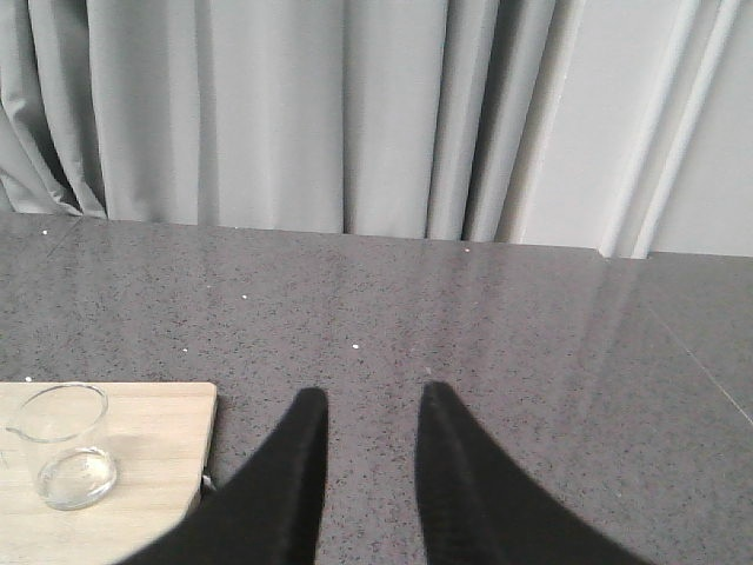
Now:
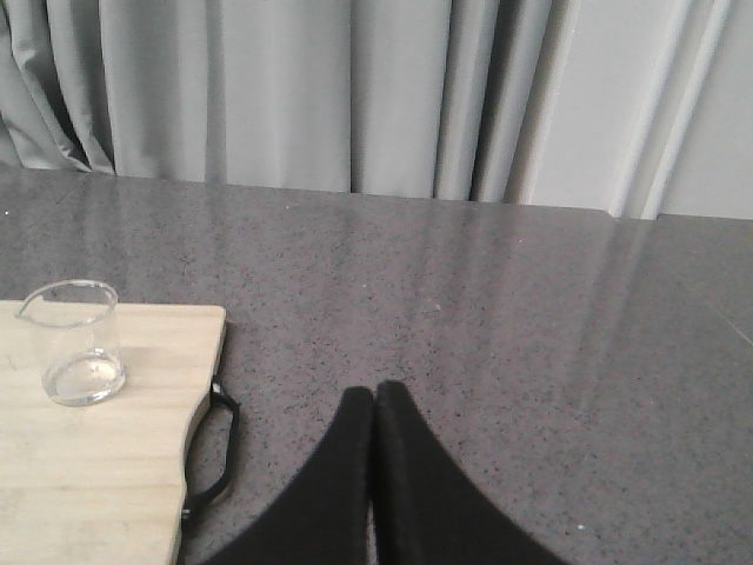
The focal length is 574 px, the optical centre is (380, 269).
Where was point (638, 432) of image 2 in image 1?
[623, 517]
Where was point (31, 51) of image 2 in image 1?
[21, 101]
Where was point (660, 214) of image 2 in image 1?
[651, 253]
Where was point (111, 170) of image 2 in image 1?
[102, 214]
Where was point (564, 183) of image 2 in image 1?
[555, 222]
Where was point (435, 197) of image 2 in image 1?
[428, 236]
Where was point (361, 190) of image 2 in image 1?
[353, 230]
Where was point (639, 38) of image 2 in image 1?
[631, 84]
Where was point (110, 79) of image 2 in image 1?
[100, 127]
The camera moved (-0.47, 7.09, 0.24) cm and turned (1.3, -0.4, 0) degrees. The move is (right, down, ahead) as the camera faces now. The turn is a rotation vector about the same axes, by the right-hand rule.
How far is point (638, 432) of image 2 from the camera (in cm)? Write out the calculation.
Match in image 1: (623, 517)
Lens distortion: small
With the camera's turn undone = (623, 517) rotated by (-1.3, 0.4, 0) degrees = (630, 533)
Parallax in y = 533 - 432 = 101 px
Pixels from centre = 533 - 269 = 264 px
Depth = (focal length * move down - pixels from centre * move ahead) / parallax = (574 * 7.09 - 264 * 0.24) / 101 = (4069.66 - 63.36) / 101 = 4006.3 / 101 = 39.7 cm
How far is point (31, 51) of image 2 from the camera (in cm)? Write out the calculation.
Match in image 1: (21, 101)
Lens distortion: small
With the camera's turn undone = (21, 101) rotated by (-1.3, 0.4, 0) degrees = (29, 116)
Parallax in y = 116 - 51 = 65 px
Pixels from centre = 116 - 269 = -153 px
Depth = (focal length * move down - pixels from centre * move ahead) / parallax = (574 * 7.09 - (-153) * 0.24) / 65 = (4069.66 - (-36.72)) / 65 = 4106.38 / 65 = 63.2 cm
